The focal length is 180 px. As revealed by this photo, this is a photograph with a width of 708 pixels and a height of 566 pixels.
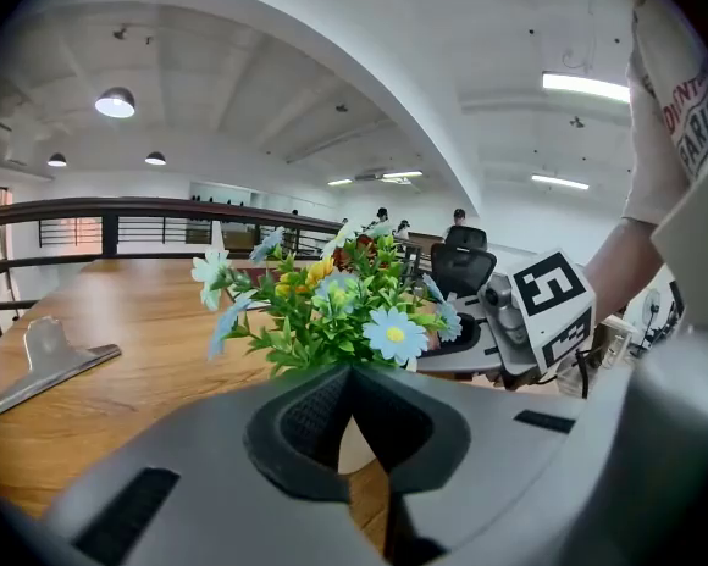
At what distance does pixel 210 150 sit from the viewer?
3464mm

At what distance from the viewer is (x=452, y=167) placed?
2195mm

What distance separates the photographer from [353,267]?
133 millimetres

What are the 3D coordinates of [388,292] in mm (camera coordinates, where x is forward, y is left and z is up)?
(128, -24, -7)

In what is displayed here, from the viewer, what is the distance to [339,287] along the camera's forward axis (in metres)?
0.125

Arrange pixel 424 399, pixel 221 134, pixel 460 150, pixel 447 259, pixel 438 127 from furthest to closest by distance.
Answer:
pixel 221 134 > pixel 460 150 > pixel 438 127 > pixel 447 259 > pixel 424 399

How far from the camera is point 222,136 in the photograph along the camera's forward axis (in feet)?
11.233

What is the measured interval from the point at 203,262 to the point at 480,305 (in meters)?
0.240

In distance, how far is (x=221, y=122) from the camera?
289.8cm

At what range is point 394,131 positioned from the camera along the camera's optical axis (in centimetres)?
296.5

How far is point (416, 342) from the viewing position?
11.1cm

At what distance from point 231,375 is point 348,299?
0.561 ft

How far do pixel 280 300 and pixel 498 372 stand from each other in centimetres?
20.1

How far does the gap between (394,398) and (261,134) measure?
5.760 metres

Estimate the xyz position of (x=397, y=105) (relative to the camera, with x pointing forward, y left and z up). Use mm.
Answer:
(1151, -376, 1494)

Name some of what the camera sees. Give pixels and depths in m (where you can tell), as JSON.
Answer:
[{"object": "leaves", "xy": [331, 315], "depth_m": 0.118}, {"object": "white pot", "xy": [357, 442]}]

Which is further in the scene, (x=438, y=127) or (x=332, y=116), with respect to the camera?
(x=332, y=116)

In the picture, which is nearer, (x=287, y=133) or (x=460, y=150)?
(x=460, y=150)
